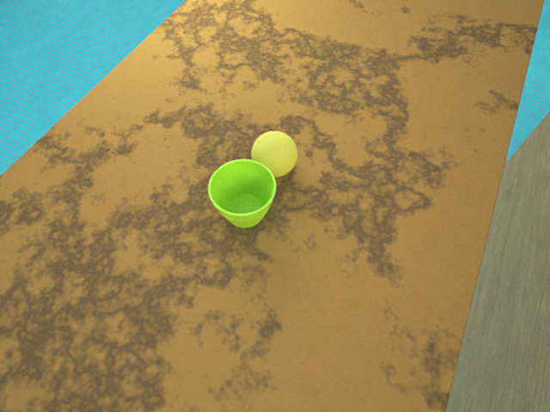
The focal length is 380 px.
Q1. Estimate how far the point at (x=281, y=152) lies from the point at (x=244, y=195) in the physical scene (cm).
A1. 8.6

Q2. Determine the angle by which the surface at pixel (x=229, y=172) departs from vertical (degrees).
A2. 12

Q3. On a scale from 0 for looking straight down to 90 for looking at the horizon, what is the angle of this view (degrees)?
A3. 31

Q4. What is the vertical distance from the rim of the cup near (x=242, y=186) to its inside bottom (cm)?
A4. 6.0

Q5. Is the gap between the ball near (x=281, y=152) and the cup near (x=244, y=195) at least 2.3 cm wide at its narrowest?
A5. no

